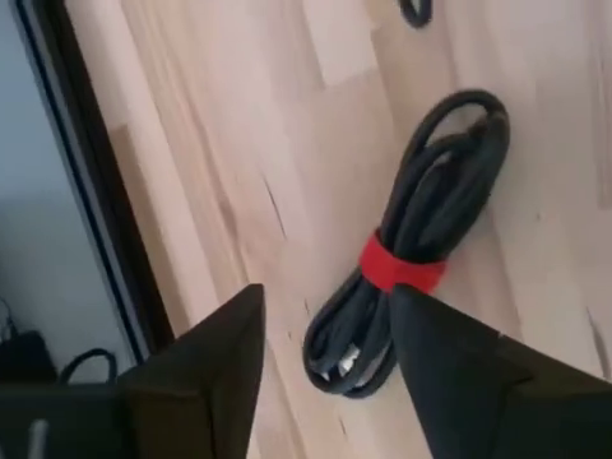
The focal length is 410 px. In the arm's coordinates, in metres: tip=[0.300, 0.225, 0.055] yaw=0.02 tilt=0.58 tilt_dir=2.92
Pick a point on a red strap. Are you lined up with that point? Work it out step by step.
Red strap: at (388, 272)
Spot straight below the gripper: (385, 268)
Offset right in the picture ≈ 0.001 m
Offset up in the picture ≈ -0.001 m
Picture right, in the arm's axes = (cos(yaw), sin(yaw)) = (cos(0.02), sin(0.02)) = (1.000, 0.020)
Picture up, in the arm's axes = (-sin(yaw), cos(yaw)) = (-0.020, 1.000)
Move = offset right * picture right + offset up * picture up = 0.001 * (1.000, 0.020) + (-0.001) * (-0.020, 1.000) = (0.001, -0.001) m
Goal = tip + move = (0.300, 0.225) + (0.001, -0.001) = (0.301, 0.224) m
Distance to move = sqrt(0.001^2 + (-0.001)^2) = 0.001 m
Lined up (within 0.02 m)? 0.001 < 0.02, so yes
